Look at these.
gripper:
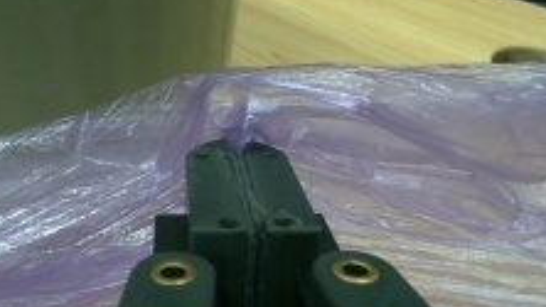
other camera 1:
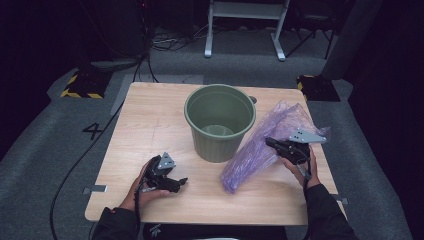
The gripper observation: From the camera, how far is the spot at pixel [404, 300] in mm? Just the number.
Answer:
67
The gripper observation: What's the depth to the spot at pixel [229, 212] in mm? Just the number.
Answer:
82
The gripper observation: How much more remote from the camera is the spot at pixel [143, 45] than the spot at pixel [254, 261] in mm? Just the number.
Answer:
99
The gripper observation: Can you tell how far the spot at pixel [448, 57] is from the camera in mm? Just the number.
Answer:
352
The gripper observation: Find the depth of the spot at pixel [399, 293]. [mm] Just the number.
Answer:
68
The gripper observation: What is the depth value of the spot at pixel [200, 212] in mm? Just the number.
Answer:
81
